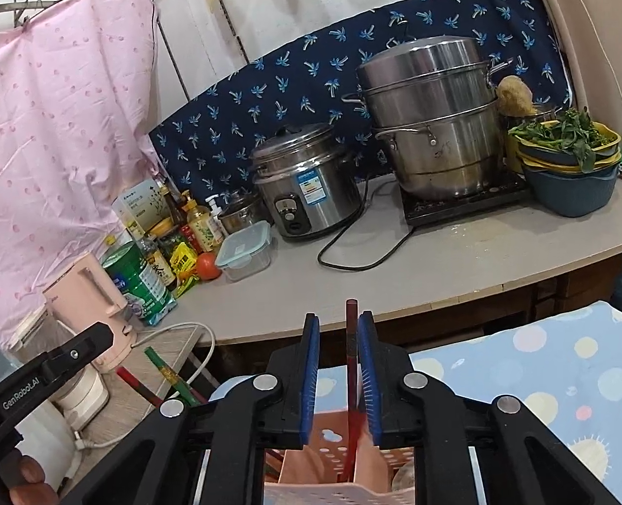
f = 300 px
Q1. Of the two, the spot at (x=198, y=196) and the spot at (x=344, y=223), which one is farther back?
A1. The spot at (x=198, y=196)

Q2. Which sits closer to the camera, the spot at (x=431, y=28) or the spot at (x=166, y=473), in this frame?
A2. The spot at (x=166, y=473)

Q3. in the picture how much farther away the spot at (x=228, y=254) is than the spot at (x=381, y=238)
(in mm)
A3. About 98mm

